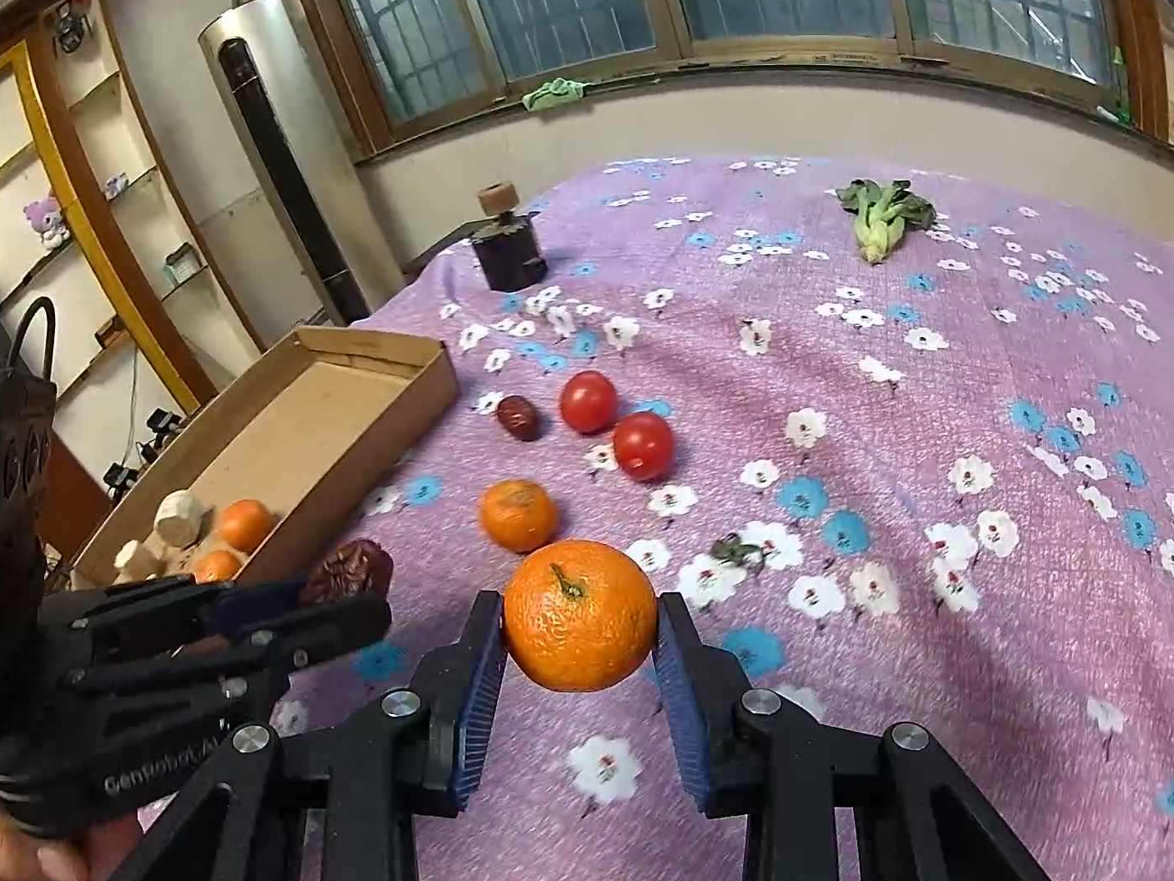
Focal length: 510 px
1. If a lamp at the camera lit two equally pale objects, which would get more light, the tangerine at (579, 605) or the wrinkled red date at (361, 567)?
The tangerine
2. If a finger tracing straight across the picture must touch the tangerine at (579, 605) before the wrinkled red date, does it start from the right or left?
Right
3. Which way, right or left in the image, would the wrinkled red date be shoved if the red tomato at (644, 439) were pushed straight into it?
Left
4. With one ping from a sonar on the camera, would it pick up the echo off the wrinkled red date after the one off the tangerine at (579, 605)?
Yes
